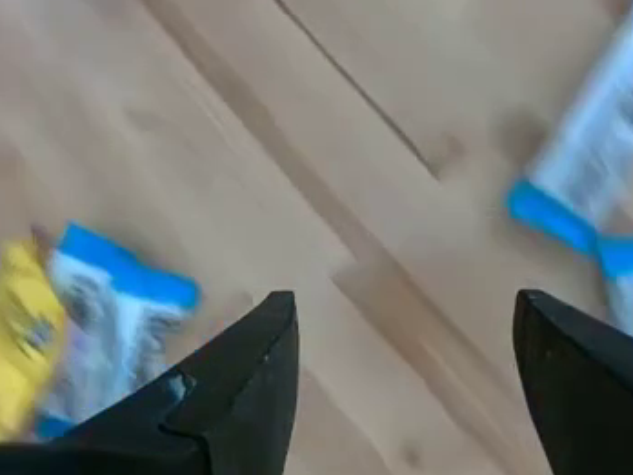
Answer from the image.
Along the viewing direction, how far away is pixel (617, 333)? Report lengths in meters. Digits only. 0.085
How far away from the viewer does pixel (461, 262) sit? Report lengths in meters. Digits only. 0.223
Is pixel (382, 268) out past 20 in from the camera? No.
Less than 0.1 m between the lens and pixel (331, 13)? No.
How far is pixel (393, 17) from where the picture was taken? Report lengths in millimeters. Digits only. 230
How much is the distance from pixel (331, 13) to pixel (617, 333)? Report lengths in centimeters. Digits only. 18.9
